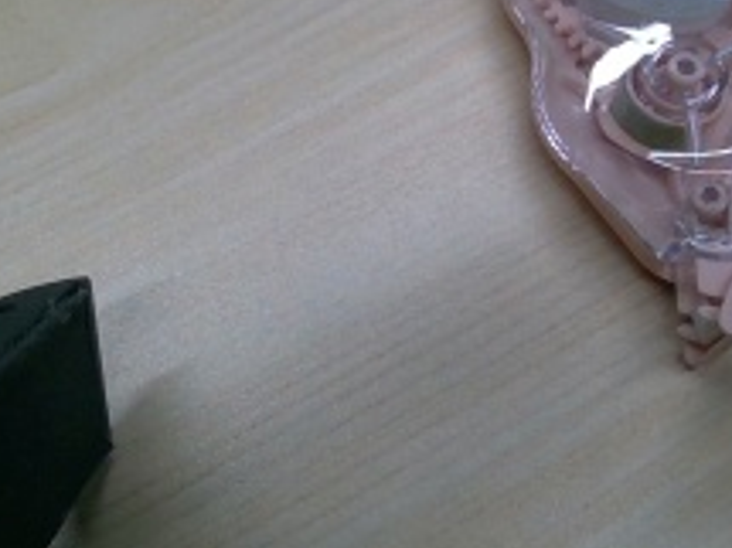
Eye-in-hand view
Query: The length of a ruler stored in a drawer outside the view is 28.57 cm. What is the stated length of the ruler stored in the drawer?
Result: The stated length of the ruler is 28.57 cm.
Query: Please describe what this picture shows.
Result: The picture shows a pale surface with a wood-grain pattern, with part of a pink correction tape dispenser with a transparent cover at the upper right and part of a dark, angular object at the lower left.
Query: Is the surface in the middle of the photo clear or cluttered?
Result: Clear
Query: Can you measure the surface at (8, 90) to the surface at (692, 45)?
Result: ~111 mm
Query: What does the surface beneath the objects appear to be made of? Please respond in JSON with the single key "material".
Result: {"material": "wood or wood-effect laminate"}
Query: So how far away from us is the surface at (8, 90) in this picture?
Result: ~128 mm
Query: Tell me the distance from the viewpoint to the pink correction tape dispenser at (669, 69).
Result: ~105 mm
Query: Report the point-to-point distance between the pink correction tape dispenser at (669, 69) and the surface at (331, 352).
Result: ~63 mm
